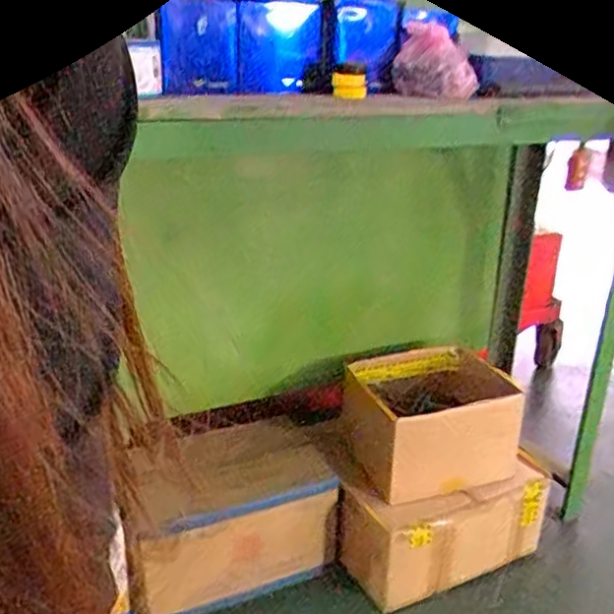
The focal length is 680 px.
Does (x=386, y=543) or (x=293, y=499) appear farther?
(x=293, y=499)

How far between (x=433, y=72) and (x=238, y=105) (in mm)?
369

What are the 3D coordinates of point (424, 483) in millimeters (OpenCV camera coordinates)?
(258, 388, 1504)

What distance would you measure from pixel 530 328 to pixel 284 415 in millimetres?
961

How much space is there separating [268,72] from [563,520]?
1.180m

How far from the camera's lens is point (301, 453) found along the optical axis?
1449 millimetres

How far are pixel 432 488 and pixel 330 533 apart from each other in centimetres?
25.6

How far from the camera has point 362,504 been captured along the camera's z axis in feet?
4.391

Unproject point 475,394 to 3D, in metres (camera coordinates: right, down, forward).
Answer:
(0.378, 0.195, 1.532)

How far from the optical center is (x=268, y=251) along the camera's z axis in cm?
154.0

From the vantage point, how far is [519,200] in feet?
4.493

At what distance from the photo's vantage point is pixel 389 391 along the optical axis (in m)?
1.742

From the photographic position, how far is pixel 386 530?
1.292m

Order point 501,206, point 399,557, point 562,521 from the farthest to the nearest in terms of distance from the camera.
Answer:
1. point 562,521
2. point 501,206
3. point 399,557

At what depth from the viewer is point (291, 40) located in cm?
122.6

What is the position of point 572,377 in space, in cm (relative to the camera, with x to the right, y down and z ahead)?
(92.5, 24.6, 239.1)

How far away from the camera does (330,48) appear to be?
3.741 ft

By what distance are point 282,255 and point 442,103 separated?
1.769 feet

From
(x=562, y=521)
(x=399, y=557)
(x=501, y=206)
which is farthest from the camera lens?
(x=562, y=521)

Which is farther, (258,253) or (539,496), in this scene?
(258,253)

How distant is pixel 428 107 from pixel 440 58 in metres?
0.076

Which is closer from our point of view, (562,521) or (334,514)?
(334,514)

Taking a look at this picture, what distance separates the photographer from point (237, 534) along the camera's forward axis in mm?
1492
